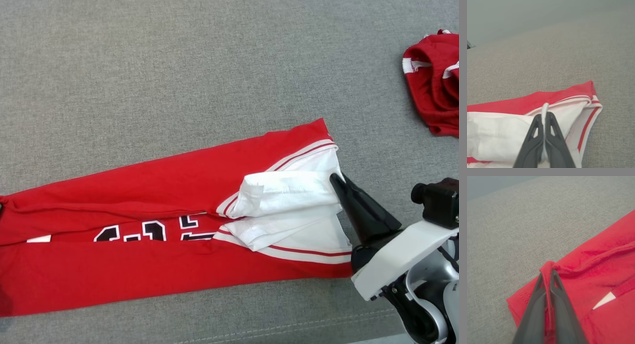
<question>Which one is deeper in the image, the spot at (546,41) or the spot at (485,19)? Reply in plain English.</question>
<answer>Of the pair the spot at (485,19) and the spot at (546,41), the one farther out is the spot at (485,19).</answer>
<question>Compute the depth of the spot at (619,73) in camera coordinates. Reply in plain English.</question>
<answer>The depth of the spot at (619,73) is 0.202m.</answer>
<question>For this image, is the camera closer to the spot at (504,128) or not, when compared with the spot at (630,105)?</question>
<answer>yes</answer>
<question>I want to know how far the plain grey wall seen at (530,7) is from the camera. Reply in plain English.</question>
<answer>The plain grey wall seen at (530,7) is at a depth of 0.633m.</answer>
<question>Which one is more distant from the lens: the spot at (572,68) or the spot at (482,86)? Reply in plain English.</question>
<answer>Of the spot at (572,68) and the spot at (482,86), the more remote from the camera is the spot at (482,86).</answer>
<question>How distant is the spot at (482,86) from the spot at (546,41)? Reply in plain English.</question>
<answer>In the real scene, the spot at (546,41) and the spot at (482,86) are separated by 0.162m, point to point.</answer>
